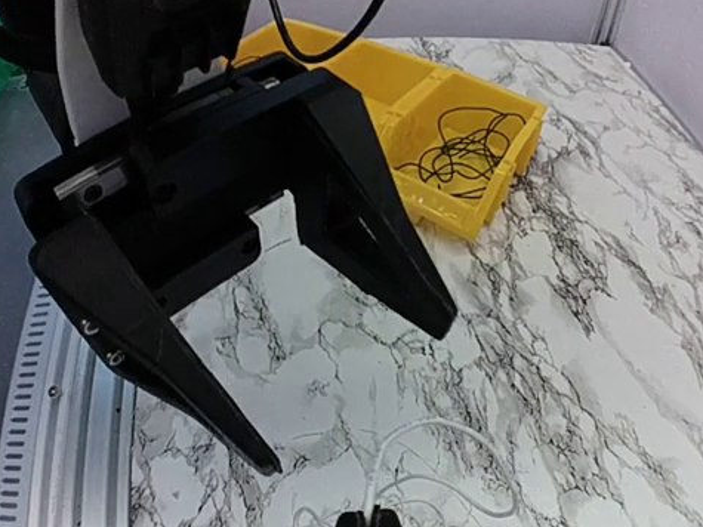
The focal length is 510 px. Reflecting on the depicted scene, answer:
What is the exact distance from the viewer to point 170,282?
0.533ft

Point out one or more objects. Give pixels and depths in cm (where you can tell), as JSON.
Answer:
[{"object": "metal rail", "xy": [52, 486], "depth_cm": 32.1}, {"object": "pale white cable", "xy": [453, 425]}]

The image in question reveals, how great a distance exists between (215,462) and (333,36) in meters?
0.491

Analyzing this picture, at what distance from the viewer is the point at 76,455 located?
0.340 m

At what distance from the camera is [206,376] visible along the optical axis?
11.4 cm

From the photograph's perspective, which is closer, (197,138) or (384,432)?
(197,138)

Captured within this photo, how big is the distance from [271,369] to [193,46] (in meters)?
0.314

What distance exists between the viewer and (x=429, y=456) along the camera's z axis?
34.8 cm

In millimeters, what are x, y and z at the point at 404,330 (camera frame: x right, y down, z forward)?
(44, 55, 414)

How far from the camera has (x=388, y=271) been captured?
0.524 ft

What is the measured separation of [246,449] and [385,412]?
271mm

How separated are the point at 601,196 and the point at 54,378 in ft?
1.907

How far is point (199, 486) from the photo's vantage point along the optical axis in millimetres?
329

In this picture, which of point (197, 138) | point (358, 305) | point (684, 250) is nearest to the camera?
point (197, 138)

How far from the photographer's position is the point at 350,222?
17.5 centimetres

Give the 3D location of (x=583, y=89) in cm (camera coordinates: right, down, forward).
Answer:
(34.1, -25.8, 67.1)

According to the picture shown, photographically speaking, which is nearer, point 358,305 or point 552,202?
point 358,305

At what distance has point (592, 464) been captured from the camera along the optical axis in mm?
338
